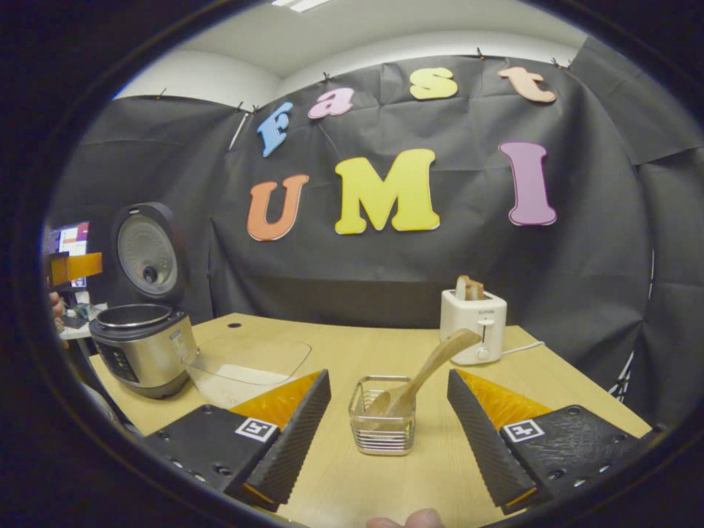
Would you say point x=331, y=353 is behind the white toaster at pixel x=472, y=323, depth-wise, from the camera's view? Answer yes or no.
yes
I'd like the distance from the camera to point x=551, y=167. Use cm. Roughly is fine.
51
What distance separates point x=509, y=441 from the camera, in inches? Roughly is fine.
2
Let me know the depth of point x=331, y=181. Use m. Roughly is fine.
0.87
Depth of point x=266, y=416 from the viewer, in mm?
82
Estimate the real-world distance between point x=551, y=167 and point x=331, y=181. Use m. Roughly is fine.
0.77
